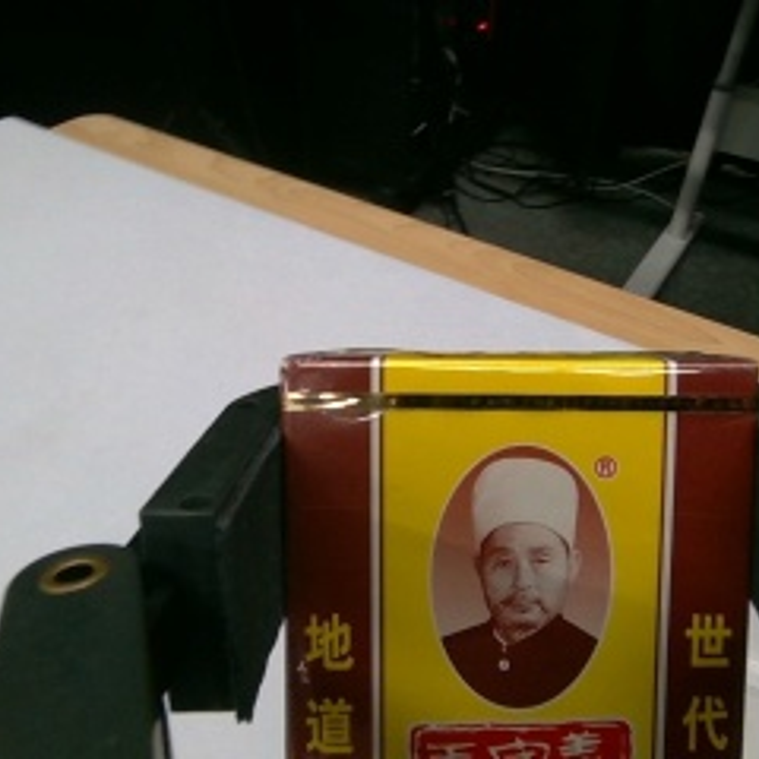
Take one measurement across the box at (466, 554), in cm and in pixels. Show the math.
Physical size: about 4.9 cm
Opposite edges: (290, 553), (749, 558)
Apparent size = sqrt((749 - 290)^2 + (558 - 553)^2) = 459 px
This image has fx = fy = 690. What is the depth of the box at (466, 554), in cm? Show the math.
Distance = focal length * physical size / apparent size = 690 * 4.9 / 459 = 7.4 cm
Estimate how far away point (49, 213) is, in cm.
43.1
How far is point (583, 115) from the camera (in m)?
1.624
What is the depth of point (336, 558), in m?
0.073
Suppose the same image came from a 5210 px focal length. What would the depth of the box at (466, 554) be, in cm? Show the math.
Distance = focal length * physical size / apparent size = 5210 * 4.9 / 459 = 55.6 cm
